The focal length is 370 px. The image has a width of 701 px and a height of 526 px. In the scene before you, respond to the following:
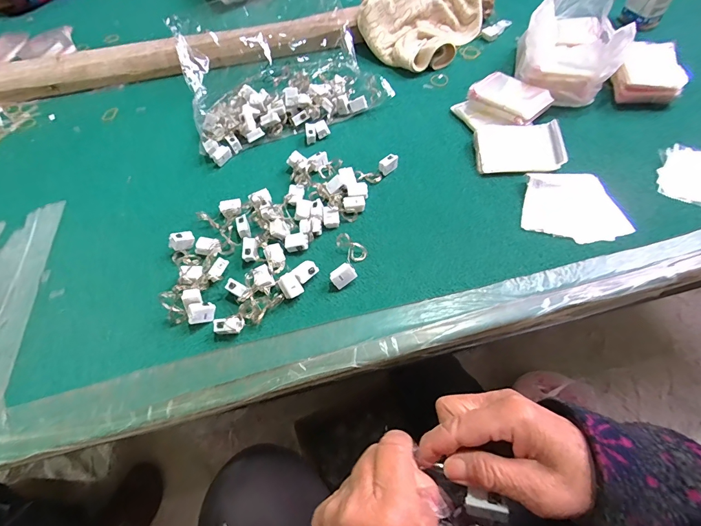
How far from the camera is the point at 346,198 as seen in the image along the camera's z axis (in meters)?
0.484

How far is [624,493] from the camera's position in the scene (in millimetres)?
212

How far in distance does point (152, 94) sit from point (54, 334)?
0.471 metres

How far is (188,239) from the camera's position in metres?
0.463

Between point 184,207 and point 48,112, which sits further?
point 48,112

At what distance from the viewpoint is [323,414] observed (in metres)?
0.831

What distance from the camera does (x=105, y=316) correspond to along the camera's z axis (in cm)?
43.3

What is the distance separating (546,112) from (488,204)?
21.7 centimetres

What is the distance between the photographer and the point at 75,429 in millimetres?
364

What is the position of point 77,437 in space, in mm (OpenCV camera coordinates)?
(-269, 171, 361)

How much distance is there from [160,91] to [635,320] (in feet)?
3.971

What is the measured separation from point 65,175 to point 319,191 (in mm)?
423

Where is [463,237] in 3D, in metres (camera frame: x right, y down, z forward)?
(0.139, -0.032, 0.454)

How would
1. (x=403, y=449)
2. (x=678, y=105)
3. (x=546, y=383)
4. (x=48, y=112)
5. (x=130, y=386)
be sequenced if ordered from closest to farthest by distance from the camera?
(x=403, y=449)
(x=130, y=386)
(x=678, y=105)
(x=48, y=112)
(x=546, y=383)

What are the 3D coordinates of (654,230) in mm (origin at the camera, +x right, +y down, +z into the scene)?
(358, -39, 436)

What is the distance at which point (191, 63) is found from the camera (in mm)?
649

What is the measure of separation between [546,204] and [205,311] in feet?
1.408

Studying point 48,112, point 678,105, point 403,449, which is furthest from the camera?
point 48,112

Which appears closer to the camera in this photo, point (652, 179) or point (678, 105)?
point (652, 179)

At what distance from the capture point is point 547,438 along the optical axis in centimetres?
23.0

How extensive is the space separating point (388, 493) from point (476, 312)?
233 mm

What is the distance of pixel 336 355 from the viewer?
1.248 ft

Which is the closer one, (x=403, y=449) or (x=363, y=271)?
(x=403, y=449)
